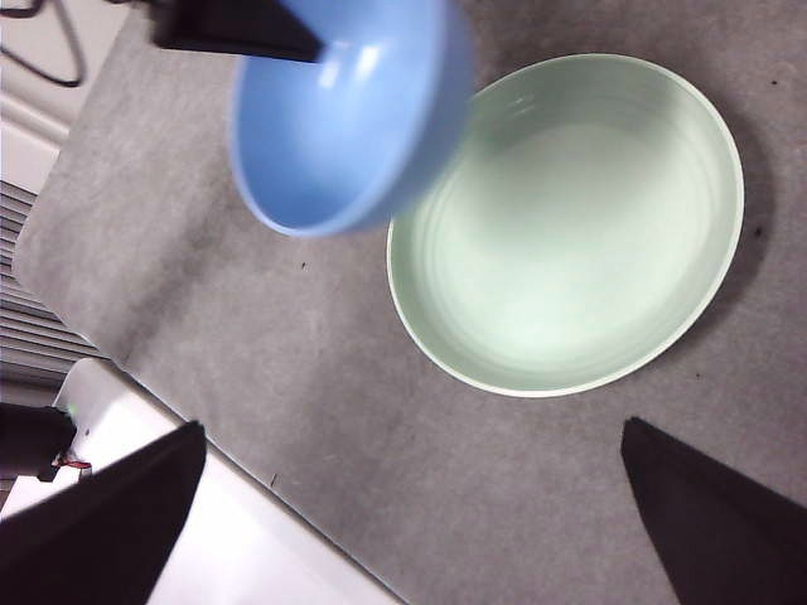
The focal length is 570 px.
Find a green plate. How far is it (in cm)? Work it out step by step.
Pixel: (573, 240)
Opposite edges: (471, 384), (674, 74)
Apparent size = √((674 - 471)² + (384 - 74)²) = 371 px
Physical size ≈ 19.3 cm
Depth = focal length · physical size / apparent size = 570 · 19.3 / 371 = 29.7 cm
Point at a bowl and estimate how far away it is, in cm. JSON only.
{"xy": [341, 139], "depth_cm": 33.4}
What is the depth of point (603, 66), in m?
0.330
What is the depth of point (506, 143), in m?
0.358
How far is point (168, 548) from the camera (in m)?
0.109
